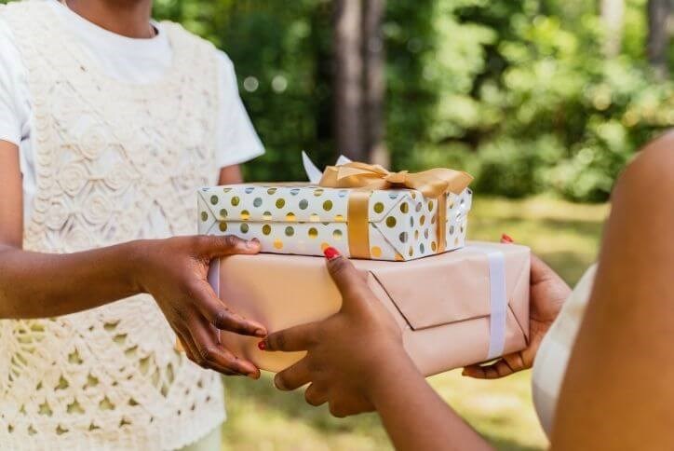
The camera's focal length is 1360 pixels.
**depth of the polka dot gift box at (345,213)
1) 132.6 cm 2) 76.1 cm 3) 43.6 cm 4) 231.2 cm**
1)

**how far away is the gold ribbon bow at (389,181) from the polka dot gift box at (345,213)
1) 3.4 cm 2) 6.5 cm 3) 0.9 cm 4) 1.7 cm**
2)

